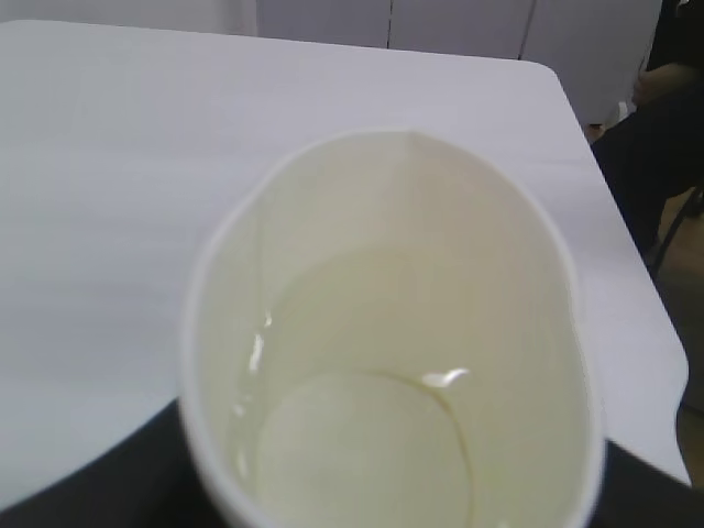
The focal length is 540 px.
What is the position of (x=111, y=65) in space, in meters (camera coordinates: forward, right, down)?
(0.512, -0.226, -0.170)

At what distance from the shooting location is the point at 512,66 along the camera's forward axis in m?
0.571

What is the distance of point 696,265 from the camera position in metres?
1.350

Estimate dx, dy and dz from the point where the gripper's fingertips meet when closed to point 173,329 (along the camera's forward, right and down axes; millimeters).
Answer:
(165, -96, 12)

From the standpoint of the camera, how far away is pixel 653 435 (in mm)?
256

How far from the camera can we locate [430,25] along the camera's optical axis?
165.5cm

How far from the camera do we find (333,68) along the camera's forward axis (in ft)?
1.774

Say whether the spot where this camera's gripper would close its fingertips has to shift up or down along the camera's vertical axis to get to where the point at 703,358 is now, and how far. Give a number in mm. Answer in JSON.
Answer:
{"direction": "down", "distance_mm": 198}

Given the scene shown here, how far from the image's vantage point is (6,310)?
289mm

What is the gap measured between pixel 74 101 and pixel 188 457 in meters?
0.461

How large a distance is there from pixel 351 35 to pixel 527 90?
4.260 feet

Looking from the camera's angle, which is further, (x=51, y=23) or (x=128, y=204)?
(x=51, y=23)

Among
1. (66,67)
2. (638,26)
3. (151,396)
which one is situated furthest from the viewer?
(638,26)

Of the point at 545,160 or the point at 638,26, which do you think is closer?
the point at 545,160

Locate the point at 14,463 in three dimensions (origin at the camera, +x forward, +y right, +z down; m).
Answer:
(0.229, -0.142, 0.091)

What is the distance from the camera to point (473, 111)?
0.489 meters

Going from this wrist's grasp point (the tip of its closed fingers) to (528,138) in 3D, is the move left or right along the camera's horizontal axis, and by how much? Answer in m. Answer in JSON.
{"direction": "right", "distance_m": 0.147}

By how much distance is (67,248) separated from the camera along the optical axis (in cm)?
32.7

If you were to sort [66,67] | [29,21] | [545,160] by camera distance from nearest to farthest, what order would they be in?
1. [545,160]
2. [66,67]
3. [29,21]

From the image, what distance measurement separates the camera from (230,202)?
369 mm

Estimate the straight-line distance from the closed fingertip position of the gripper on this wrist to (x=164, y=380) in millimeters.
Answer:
172

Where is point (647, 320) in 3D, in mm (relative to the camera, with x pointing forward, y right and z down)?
(311, 168, 42)

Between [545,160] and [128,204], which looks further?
[545,160]

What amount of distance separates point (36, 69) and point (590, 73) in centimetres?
161.9

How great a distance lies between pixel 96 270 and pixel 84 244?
0.026 meters

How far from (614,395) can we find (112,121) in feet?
1.323
